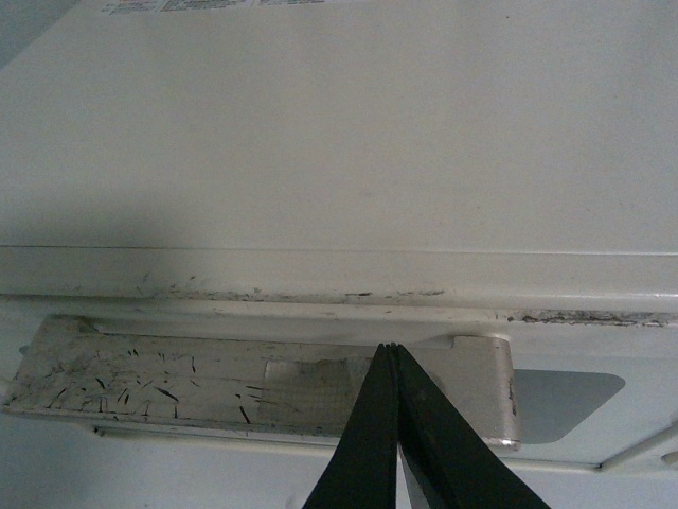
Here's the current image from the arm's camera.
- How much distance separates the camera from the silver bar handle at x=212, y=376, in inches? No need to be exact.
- about 4 inches
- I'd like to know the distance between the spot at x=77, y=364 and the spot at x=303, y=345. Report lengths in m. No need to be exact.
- about 0.06 metres
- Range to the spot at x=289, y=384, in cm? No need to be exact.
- about 11 centimetres
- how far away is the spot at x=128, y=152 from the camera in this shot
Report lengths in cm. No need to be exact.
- about 14 centimetres
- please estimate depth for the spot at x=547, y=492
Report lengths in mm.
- about 241 millimetres
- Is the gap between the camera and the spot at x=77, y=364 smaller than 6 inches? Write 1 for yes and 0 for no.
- 1
